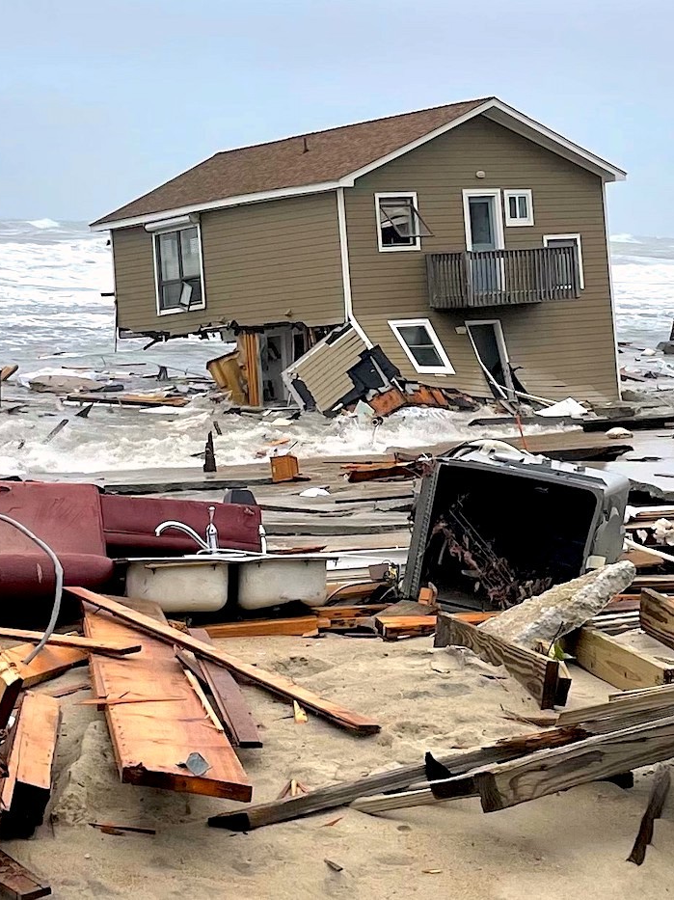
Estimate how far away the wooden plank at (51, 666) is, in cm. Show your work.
Opposite edges: (22, 678), (87, 651)
Actual size ≈ 28.4 cm
Apparent size = √((87 - 22)² + (678 - 651)²) = 70 px
Focal length ≈ 1420 px
Depth = focal length × actual size / apparent size = 1420 × 28.4 / 70 = 576.1 cm
